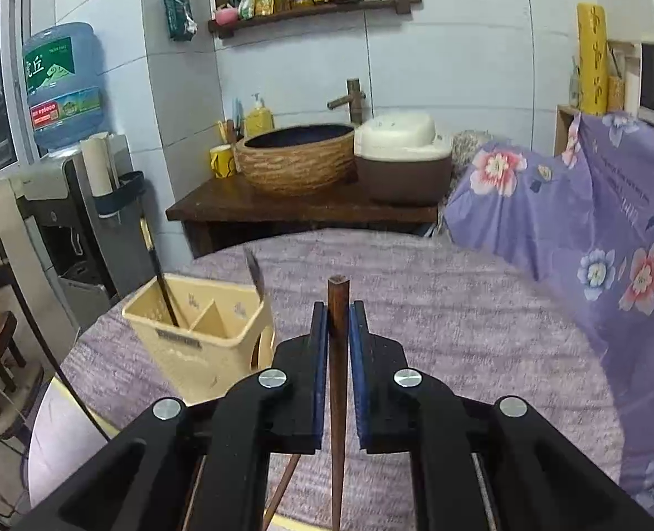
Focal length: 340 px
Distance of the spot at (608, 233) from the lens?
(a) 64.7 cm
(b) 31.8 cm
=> a
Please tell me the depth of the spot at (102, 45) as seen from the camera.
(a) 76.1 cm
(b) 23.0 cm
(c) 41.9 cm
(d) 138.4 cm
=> a
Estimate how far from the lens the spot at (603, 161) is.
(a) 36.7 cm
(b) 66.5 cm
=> b
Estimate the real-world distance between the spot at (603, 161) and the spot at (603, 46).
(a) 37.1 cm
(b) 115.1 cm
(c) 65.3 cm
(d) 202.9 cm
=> a
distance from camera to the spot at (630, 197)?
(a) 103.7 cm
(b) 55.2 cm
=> b
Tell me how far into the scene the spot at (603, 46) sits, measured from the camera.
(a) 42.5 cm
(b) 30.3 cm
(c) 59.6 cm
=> c
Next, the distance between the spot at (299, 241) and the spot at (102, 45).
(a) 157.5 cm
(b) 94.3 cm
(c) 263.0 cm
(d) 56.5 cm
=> b
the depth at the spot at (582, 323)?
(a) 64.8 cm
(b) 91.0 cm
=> a
